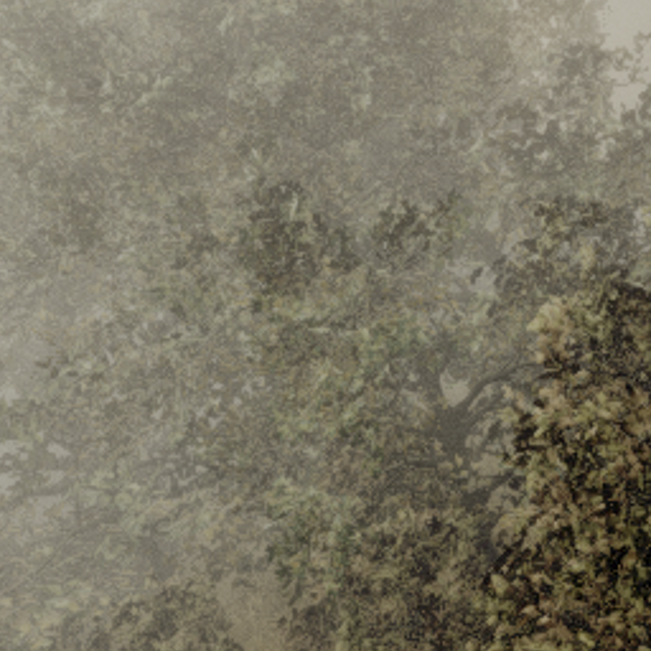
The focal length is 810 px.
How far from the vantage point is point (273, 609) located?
735 inches

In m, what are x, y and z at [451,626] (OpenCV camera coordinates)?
(1.72, 3.72, 11.07)

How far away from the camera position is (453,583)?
11310 millimetres

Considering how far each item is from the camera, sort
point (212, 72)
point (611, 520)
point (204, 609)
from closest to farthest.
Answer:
point (611, 520), point (212, 72), point (204, 609)

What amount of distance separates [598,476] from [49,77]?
8.27 m

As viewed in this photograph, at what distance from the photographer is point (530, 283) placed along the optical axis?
448 inches

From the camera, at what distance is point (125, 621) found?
15.0 metres

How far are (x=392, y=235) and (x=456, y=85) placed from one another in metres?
3.09

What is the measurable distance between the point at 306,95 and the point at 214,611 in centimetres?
893

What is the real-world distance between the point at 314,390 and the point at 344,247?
5.45 ft

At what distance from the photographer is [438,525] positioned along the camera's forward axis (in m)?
11.1

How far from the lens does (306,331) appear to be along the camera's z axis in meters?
9.81

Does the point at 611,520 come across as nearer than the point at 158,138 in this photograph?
Yes

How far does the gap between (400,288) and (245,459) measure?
3.57m

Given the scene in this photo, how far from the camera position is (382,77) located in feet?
36.6

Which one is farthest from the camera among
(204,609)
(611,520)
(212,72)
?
(204,609)

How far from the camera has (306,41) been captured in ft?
38.8

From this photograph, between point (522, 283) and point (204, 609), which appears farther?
point (204, 609)

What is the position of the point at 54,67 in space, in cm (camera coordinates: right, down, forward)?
(-331, -332, 1072)

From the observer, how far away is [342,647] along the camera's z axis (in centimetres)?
1176

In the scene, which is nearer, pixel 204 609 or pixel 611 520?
pixel 611 520

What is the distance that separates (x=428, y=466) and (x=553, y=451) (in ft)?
20.7

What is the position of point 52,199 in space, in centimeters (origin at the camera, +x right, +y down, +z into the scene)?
(-337, -172, 1124)
